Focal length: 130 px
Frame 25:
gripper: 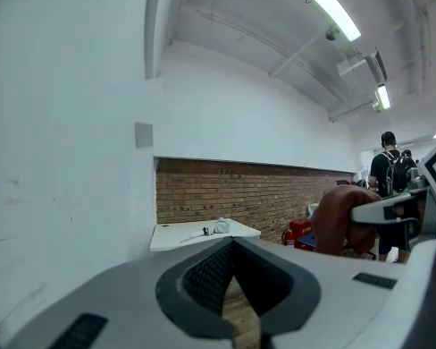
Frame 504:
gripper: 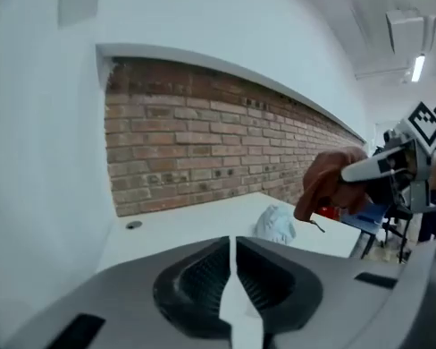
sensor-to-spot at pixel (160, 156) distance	0.60 m.
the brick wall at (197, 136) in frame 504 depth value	0.66 m.
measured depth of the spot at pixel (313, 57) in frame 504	0.81 m.
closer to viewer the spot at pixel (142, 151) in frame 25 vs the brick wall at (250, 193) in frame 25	The spot at pixel (142, 151) in frame 25.
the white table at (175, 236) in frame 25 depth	1.00 m.
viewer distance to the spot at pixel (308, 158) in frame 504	1.16 m.
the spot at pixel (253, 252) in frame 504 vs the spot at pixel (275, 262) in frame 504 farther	The spot at pixel (253, 252) in frame 504.
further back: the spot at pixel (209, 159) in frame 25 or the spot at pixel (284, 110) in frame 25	The spot at pixel (284, 110) in frame 25.
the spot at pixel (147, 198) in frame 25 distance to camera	1.18 m.
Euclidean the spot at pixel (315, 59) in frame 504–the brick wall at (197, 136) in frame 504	1.35 m.
